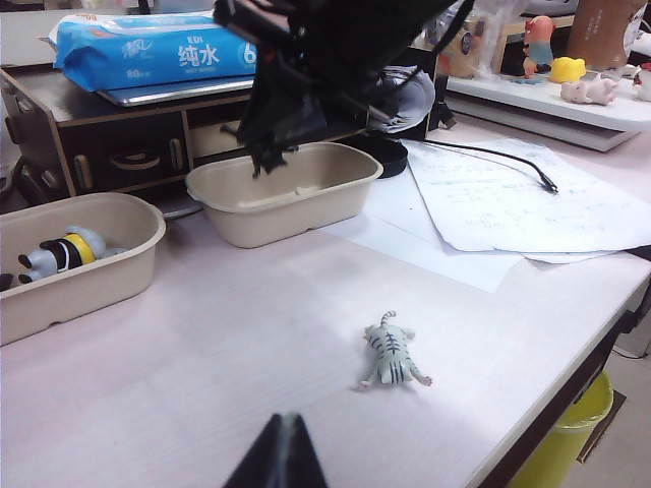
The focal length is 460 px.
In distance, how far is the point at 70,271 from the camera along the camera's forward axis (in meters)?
0.30

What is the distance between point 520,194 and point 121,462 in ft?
1.53

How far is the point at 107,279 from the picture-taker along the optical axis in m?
0.32

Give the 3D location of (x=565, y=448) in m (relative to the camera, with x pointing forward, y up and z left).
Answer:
(0.828, -0.364, -0.412)

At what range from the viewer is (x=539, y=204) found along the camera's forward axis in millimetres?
508

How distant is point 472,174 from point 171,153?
0.36 m

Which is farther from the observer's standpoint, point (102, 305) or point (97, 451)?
point (102, 305)

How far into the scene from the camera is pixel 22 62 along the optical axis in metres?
0.50

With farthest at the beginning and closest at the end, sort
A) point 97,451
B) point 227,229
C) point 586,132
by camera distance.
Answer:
point 586,132 > point 227,229 > point 97,451

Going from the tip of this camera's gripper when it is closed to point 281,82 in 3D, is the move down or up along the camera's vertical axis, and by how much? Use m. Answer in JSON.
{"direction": "up", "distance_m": 0.143}

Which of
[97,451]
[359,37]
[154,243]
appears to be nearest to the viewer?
[97,451]

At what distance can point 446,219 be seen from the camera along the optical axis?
0.48m

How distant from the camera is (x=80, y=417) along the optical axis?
26.2cm

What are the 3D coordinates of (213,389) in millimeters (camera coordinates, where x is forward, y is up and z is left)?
(281, -88, 73)

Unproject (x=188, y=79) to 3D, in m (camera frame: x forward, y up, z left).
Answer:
(0.435, 0.155, 0.136)

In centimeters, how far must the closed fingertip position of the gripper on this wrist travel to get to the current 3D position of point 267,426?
17.8

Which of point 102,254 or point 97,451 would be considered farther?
point 102,254

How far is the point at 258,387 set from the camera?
0.28 meters

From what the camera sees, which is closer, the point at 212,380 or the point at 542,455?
the point at 212,380

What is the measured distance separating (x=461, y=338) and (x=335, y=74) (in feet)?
0.66

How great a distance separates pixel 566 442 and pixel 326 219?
0.67m

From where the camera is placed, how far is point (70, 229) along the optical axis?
13.81 inches

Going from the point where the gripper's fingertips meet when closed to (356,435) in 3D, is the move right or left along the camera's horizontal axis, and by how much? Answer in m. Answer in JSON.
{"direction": "right", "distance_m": 0.022}

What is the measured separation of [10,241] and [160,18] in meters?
0.25

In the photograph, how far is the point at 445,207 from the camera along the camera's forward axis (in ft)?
1.63

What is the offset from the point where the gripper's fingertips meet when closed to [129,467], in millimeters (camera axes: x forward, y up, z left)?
(143, -76, 95)

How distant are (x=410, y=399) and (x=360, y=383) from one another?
0.03 metres
